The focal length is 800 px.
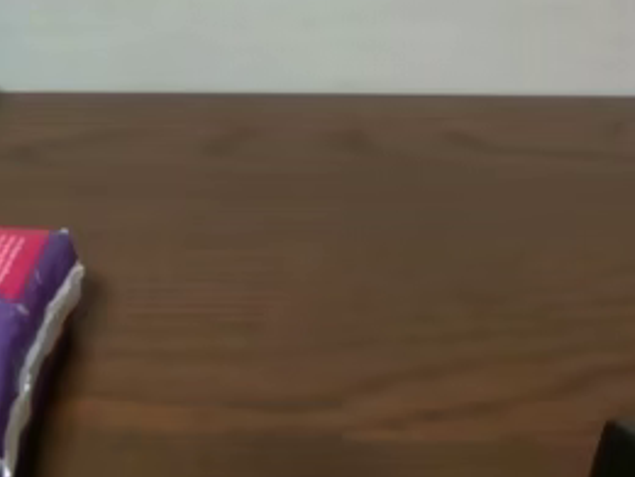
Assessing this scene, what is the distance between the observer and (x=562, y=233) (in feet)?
1.522

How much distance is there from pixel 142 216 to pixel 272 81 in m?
0.198

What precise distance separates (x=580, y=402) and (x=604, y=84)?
348 mm

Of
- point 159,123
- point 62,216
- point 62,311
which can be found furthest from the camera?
point 159,123

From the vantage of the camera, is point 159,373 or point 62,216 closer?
point 159,373

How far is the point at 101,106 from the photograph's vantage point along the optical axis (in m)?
0.567

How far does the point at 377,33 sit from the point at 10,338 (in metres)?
0.396

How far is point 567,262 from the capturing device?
438 mm

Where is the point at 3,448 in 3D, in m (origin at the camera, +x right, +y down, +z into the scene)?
(-0.104, 0.070, 0.251)

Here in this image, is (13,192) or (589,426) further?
(13,192)

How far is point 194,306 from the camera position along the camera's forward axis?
0.380 metres

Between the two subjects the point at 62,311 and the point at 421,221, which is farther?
the point at 421,221

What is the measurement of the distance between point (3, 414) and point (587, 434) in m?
0.226

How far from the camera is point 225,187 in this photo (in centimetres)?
47.9

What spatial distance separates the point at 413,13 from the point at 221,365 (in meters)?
0.338

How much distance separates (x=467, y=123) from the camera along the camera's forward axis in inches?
22.74

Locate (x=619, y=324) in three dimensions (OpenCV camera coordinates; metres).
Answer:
(0.138, 0.039, 0.400)

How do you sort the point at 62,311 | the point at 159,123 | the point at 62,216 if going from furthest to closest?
the point at 159,123 → the point at 62,216 → the point at 62,311

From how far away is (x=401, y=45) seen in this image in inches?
23.43

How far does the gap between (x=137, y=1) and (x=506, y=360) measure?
14.03 inches

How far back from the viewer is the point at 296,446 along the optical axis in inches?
12.39

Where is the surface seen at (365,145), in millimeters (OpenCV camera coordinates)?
(29, -62, 538)

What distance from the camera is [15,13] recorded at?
0.545m
